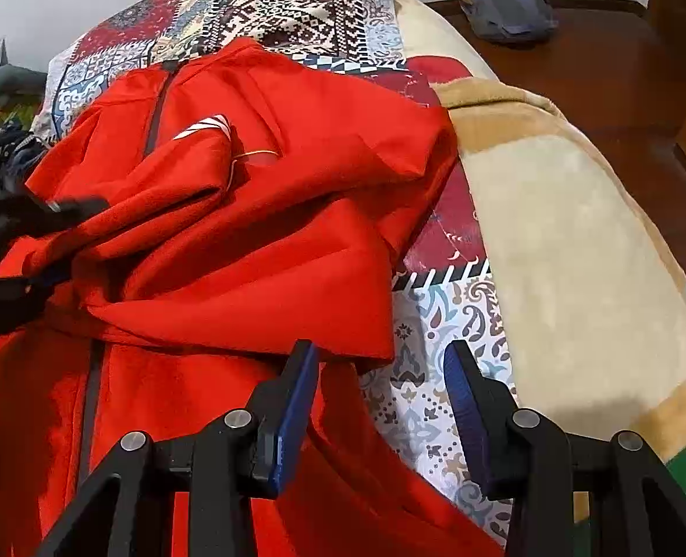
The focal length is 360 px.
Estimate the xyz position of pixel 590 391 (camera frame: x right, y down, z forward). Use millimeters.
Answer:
(111, 53, 129)

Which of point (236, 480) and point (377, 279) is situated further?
point (377, 279)

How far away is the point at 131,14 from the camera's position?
513mm

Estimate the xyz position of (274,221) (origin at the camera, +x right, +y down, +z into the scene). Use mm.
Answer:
(-34, -28, 175)

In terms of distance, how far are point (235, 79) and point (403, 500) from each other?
342 millimetres

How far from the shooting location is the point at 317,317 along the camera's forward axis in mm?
143

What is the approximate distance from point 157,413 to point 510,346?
0.545ft

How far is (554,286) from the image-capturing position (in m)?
0.16

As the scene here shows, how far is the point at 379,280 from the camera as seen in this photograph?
0.15m

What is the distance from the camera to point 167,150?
0.20 meters

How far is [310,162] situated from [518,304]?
0.12 meters

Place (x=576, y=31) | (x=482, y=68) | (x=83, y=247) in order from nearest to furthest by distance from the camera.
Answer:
(x=83, y=247)
(x=482, y=68)
(x=576, y=31)

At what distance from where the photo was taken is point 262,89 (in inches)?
11.07

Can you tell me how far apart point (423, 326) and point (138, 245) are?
15.1cm

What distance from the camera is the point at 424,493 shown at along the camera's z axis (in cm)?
12.4

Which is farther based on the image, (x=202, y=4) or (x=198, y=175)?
(x=202, y=4)

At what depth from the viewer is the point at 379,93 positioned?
24.3 centimetres

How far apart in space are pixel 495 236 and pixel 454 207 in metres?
0.03

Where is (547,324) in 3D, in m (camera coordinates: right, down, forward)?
(0.097, 0.023, 0.151)

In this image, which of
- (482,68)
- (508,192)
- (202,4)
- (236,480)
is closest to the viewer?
(236,480)

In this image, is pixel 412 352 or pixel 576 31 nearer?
pixel 412 352

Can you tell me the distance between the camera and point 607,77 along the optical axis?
2.743ft

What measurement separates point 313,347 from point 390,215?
105 millimetres
